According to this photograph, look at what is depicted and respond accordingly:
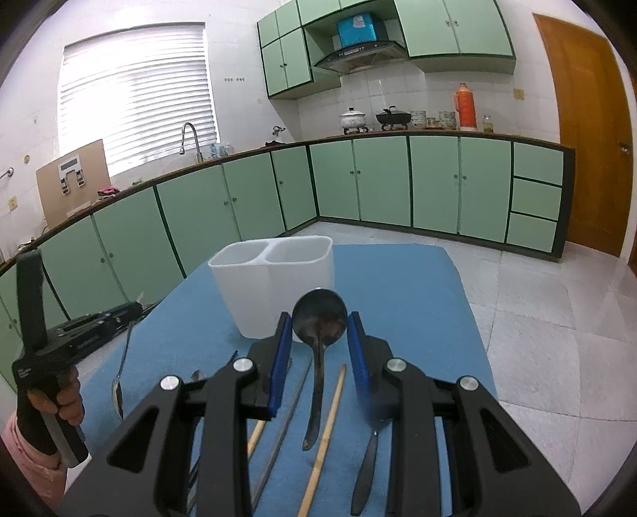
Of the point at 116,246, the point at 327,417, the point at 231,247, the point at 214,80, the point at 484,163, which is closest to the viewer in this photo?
the point at 327,417

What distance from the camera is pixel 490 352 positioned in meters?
0.73

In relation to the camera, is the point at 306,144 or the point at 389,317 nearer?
the point at 389,317

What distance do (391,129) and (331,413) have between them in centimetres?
202.9

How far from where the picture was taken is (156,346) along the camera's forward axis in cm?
31.9

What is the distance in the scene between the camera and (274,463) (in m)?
0.16

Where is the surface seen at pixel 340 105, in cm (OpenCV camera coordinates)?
(19.8, -158.9, 213.7)

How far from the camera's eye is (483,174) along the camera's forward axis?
4.011ft

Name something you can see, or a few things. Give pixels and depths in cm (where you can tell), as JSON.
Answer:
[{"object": "bright blinded window", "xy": [135, 92]}, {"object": "wooden door", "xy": [585, 131]}, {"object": "blue-covered worktop", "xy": [406, 286], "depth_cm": 38.2}, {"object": "black spoon", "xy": [319, 318], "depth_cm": 11.1}]

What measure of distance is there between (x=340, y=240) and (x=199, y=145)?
4.811 ft

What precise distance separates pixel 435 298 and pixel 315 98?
2.66m

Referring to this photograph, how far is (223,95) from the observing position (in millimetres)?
1754

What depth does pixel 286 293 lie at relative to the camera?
0.27 metres

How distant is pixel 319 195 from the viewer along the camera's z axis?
2.19 metres

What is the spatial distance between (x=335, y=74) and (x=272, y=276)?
8.091 ft

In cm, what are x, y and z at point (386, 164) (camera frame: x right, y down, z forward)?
(48.0, -71.0, 165.1)

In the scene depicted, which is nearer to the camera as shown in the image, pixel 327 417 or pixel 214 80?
pixel 327 417

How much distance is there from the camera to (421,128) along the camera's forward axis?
1436mm
